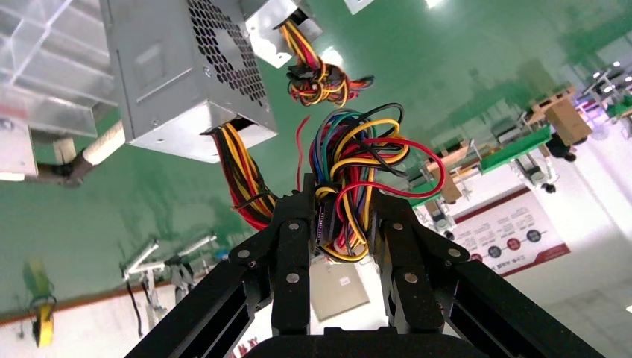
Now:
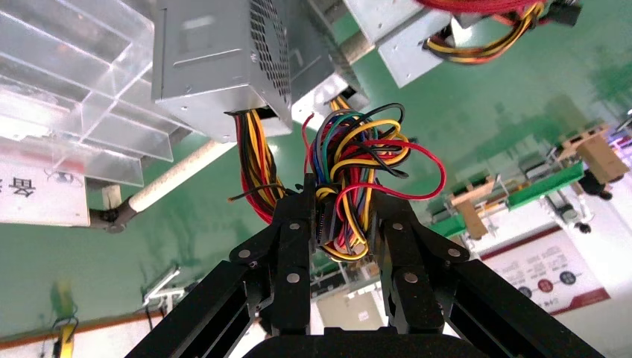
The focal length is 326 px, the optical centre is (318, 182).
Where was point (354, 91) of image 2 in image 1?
[305, 16]
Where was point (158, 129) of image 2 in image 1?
[107, 73]
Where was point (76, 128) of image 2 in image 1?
[7, 64]
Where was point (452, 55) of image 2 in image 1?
out of view
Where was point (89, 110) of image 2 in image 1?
[20, 45]
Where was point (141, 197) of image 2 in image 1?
[96, 148]
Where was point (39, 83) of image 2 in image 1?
out of view
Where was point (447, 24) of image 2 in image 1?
out of view
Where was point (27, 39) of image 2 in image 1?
out of view
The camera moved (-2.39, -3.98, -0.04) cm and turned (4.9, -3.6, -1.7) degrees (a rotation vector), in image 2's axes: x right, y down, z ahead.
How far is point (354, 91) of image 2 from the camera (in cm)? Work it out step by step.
In image 1: (305, 16)
Lens distortion: small
Without the rotation = (305, 16) rotated by (-4.9, 3.6, 1.7) degrees = (330, 50)
Parallax in y = 50 − 91 = -41 px
Pixels from centre = 50 − 182 = -132 px
Depth = (focal length × move down − pixels from centre × move ahead) / parallax = (326 × (-3.98) − (-132) × (-0.04)) / (-41) = (-1297.48 − 5.28) / (-41) = -1302.76 / (-41) = 31.8 cm
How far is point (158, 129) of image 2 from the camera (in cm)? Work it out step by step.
In image 1: (107, 73)
Lens distortion: small
Without the rotation = (107, 73) rotated by (-4.9, 3.6, 1.7) degrees = (142, 101)
Parallax in y = 101 − 129 = -28 px
Pixels from centre = 101 − 182 = -81 px
Depth = (focal length × move down − pixels from centre × move ahead) / parallax = (326 × (-3.98) − (-81) × (-0.04)) / (-28) = (-1297.48 − 3.24) / (-28) = -1300.72 / (-28) = 46.5 cm
